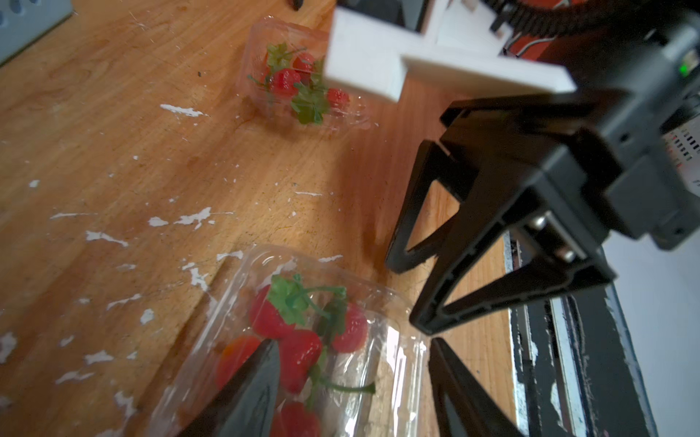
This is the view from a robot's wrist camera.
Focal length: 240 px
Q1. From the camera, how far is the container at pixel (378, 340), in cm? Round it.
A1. 15 cm.

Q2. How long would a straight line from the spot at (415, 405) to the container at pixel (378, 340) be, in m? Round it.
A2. 0.04 m.

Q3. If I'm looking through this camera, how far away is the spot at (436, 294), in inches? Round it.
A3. 5 in.

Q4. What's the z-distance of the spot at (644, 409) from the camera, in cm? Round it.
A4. 19 cm.

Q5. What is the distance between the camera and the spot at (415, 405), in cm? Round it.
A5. 14 cm.

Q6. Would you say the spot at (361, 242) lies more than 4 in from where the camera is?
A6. Yes.

